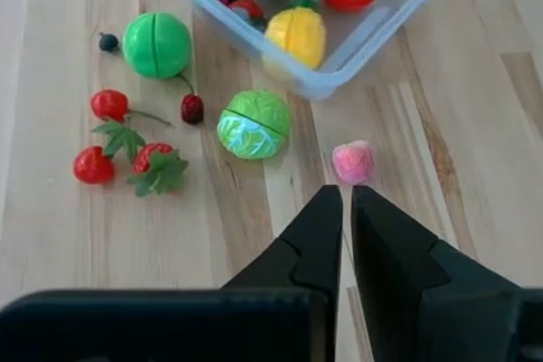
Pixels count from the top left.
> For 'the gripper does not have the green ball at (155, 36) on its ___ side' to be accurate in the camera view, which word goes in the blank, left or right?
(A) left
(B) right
B
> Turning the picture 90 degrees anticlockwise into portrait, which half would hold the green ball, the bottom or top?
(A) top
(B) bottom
B
